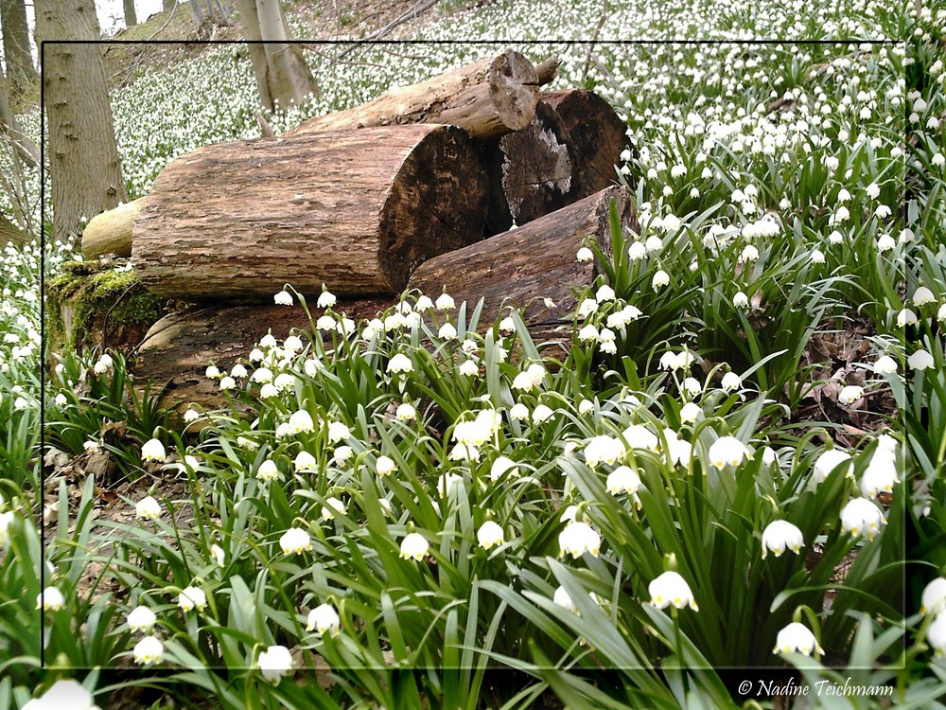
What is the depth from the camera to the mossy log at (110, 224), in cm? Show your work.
Edge pixels: (84, 255), (147, 198)
True span across the view ≈ 29.0 cm
Span in pixels = √((147 - 84)² + (255 - 198)²) = 85 px
Focal length ≈ 670 px
Distance from the camera = focal length × true span / span in pixels = 670 × 29.0 / 85 = 228.6 cm
